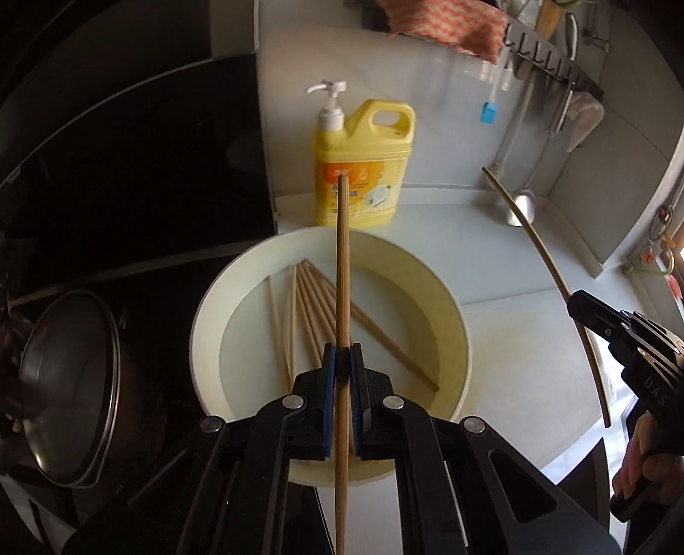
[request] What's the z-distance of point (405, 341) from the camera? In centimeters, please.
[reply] Around 30.5 cm.
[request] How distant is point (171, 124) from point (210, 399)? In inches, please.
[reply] They're about 11.9 in apart.
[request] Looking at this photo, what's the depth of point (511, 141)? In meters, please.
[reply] It's about 0.401 m away.
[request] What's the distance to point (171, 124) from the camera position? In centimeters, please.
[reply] Roughly 21.3 cm.
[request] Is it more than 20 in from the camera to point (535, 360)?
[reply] No
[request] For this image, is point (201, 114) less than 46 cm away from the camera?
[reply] Yes
